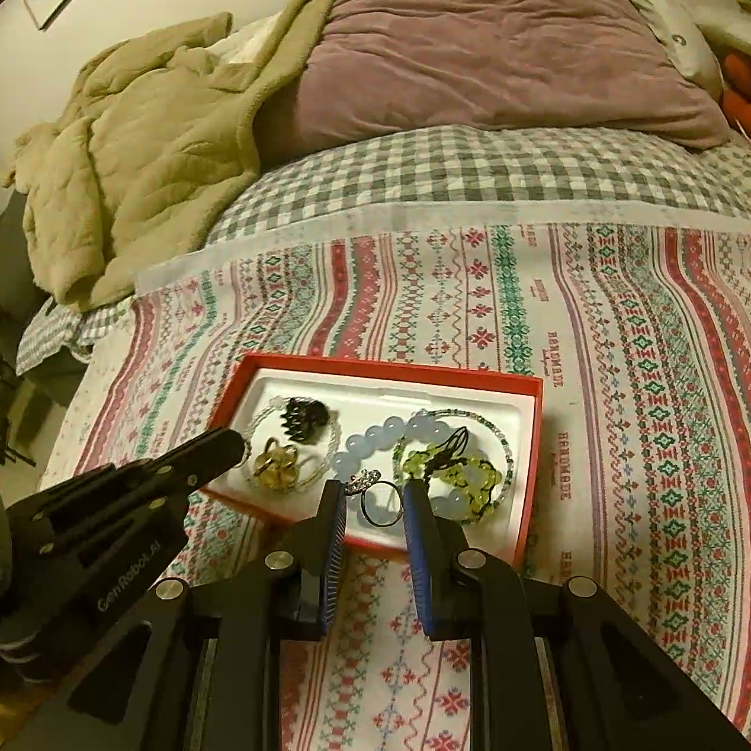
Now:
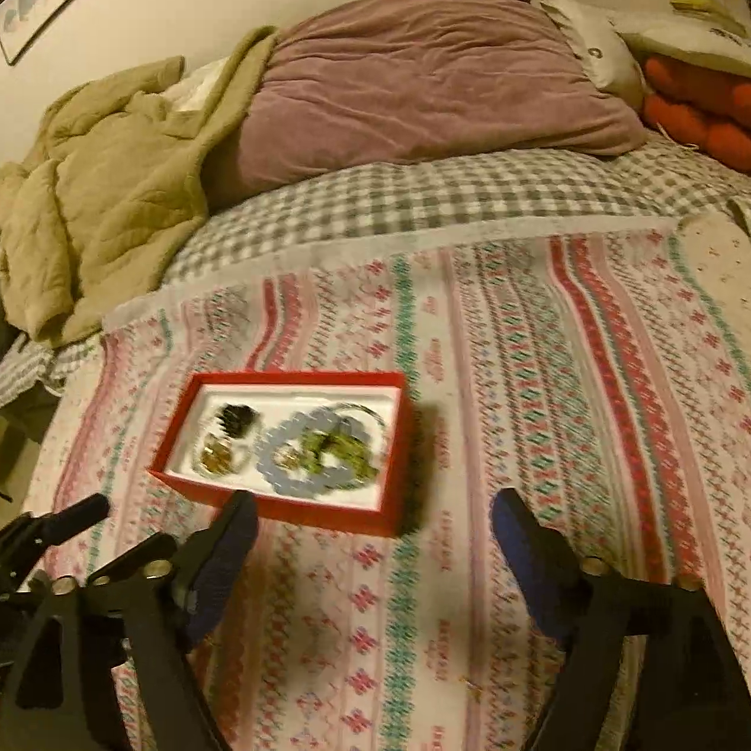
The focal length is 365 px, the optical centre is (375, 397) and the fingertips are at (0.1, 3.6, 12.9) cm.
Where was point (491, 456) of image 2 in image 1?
[620, 487]
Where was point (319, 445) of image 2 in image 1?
[425, 465]
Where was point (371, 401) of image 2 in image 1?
[486, 408]
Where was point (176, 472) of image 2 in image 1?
[220, 479]
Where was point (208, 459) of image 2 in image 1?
[265, 470]
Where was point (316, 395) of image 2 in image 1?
[413, 394]
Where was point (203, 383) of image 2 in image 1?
[259, 367]
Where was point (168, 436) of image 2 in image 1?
[210, 427]
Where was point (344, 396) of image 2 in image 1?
[450, 399]
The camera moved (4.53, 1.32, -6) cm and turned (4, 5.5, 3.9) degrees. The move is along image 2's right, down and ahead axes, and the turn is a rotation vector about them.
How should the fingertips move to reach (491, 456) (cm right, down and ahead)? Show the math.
Same point in image 1: (620, 487)
Lens distortion: too large to triangulate
Estimated depth ≈ 23.5 cm
Right of the camera ≈ 7.8 cm
Down from the camera ≈ 4.0 cm
From the fingertips = (right, down, depth) - fingertips = (7.8, 4.0, 23.5) - (0.1, 3.6, 12.9) = (7.7, 0.4, 10.6) cm
Between the fingers? no
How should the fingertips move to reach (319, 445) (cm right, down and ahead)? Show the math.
Same point in image 1: (425, 465)
Lens distortion: small
Corrected for the turn = (425, 465) rotated by (-4, -5.5, -3.9) degrees = (396, 489)
Shift in x = 396 - 319 = 77 px
Pixels from centre = 396 - 375 = 21 px
Depth = (focal length · move right - pixels from centre · move ahead) / shift = (365 · 4.53 - 21 · (-6)) / 77 = (1653.45 - (-126)) / 77 = 1779.45 / 77 = 23.1 cm
Right of the camera = (x - centre x) · depth / focal length = (319 - 375) · 23.1 / 365 = -3.5 cm
Down from the camera = (y - centre y) · depth / focal length = (445 - 397) · 23.1 / 365 = 3.0 cm
From the fingertips = (right, down, depth) - fingertips = (-3.5, 3.0, 23.1) - (0.1, 3.6, 12.9) = (-3.6, -0.6, 10.2) cm
Between the fingers? no
